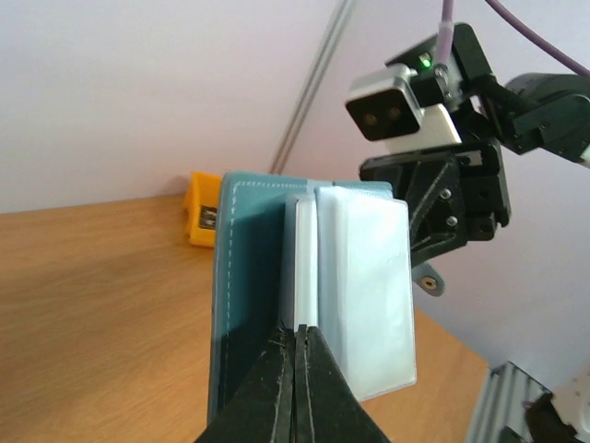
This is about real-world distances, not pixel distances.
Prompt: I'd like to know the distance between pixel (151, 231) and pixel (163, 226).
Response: ~0.030 metres

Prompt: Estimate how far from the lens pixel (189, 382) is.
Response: ~0.441 metres

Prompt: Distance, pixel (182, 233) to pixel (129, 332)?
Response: ~0.254 metres

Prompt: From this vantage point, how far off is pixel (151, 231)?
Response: ~0.657 metres

